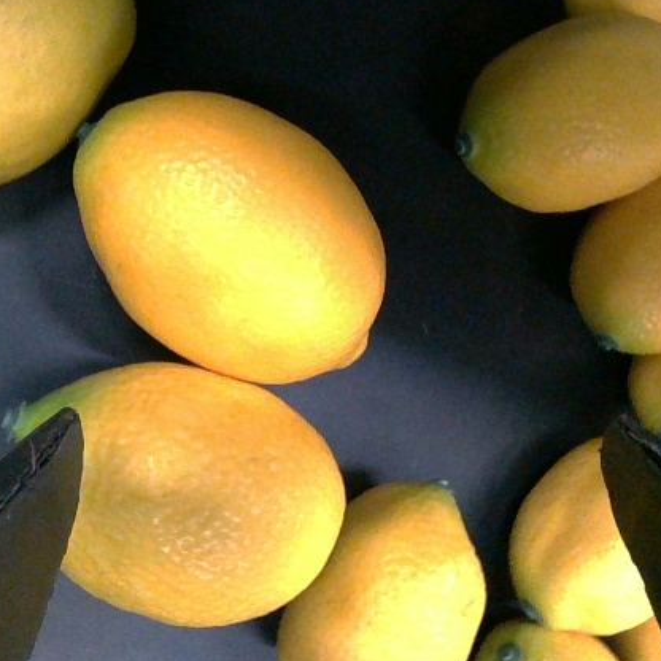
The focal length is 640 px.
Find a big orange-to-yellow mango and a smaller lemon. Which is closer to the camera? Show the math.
Big orange-to-yellow mango: at (228, 239), depth: about 13.7 cm
Smaller lemon: at (583, 113), depth: about 18.9 cm
Compare the depths: 13.7 < 18.9
Answer: big orange-to-yellow mango
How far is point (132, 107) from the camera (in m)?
0.145
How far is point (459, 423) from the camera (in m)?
0.230
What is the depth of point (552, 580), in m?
0.213
